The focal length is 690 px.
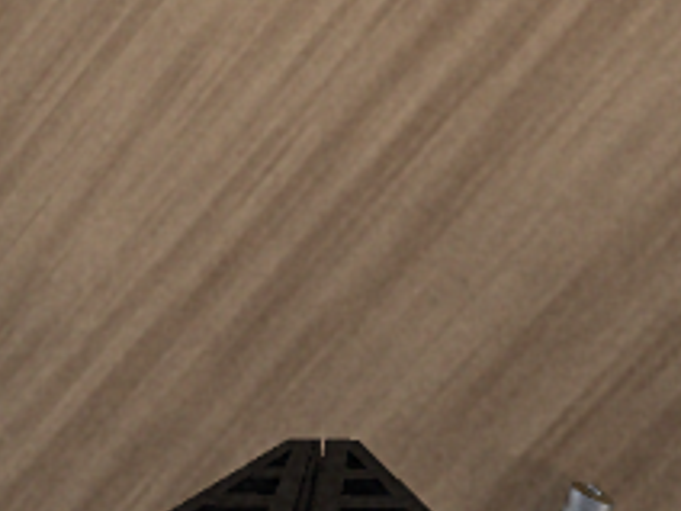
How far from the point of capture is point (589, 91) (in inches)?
6.49

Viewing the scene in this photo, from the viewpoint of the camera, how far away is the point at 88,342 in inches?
8.36

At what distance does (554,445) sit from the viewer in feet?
0.533

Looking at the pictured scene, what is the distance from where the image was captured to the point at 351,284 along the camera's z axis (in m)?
0.184

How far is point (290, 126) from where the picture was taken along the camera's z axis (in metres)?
0.194

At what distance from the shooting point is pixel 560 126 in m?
0.167

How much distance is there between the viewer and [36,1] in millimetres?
230
